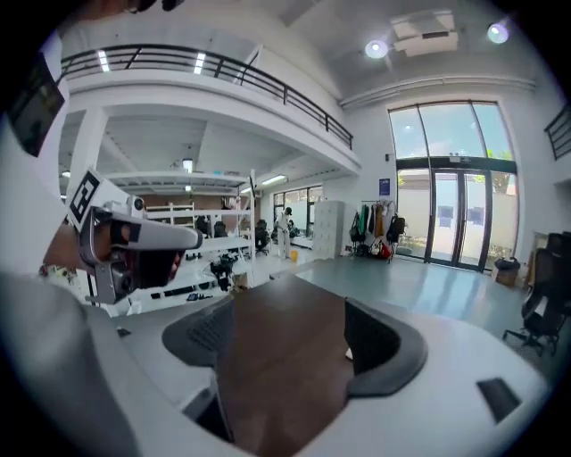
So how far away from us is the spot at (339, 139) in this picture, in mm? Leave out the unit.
3324
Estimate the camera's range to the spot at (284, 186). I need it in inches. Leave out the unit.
245.0
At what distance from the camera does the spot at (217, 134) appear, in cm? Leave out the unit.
210.0
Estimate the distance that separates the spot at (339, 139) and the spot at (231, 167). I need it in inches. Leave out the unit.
131.8
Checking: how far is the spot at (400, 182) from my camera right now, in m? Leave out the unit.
3.071
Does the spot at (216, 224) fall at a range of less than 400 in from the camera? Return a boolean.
true
